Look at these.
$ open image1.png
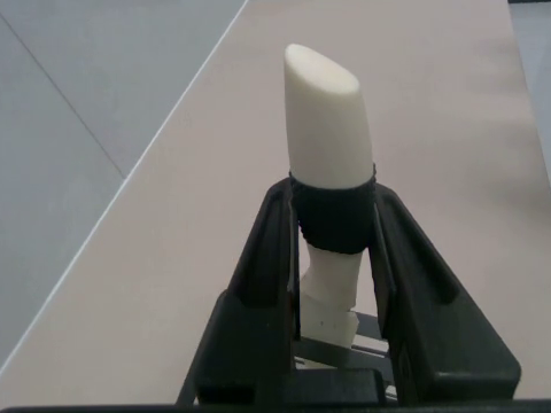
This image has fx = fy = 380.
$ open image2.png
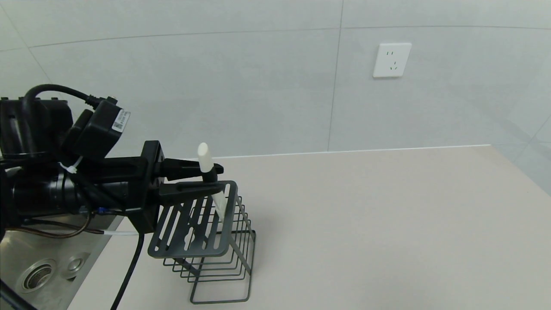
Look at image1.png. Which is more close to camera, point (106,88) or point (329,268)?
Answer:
point (329,268)
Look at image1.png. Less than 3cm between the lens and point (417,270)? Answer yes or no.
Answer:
no
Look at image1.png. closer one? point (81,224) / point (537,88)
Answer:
point (81,224)
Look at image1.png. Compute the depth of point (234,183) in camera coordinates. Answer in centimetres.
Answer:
55.1cm
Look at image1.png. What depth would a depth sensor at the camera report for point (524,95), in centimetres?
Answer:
54.7cm
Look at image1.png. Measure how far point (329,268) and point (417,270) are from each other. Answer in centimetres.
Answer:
4.1cm
